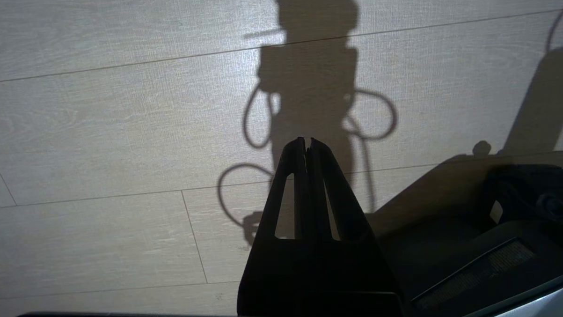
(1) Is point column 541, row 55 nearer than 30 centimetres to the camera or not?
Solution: no
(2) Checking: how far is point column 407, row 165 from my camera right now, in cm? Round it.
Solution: 46 centimetres
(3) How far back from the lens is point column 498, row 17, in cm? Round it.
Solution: 38 centimetres
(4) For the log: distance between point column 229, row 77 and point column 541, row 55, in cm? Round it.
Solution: 41 centimetres
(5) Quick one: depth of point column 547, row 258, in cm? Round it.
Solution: 26 centimetres
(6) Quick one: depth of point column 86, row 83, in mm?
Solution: 423 millimetres
